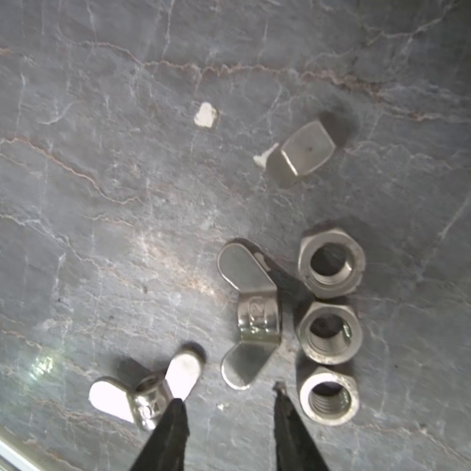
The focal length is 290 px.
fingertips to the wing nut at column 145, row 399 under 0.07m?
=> yes
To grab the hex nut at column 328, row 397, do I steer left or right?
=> right
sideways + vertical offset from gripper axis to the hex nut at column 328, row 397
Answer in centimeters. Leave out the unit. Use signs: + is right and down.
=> [4.6, 2.7]
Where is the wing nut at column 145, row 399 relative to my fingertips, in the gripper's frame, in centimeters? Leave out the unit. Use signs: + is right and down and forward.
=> [-3.6, 2.9, 2.9]
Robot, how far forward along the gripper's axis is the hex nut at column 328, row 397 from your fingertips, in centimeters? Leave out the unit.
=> 2.8
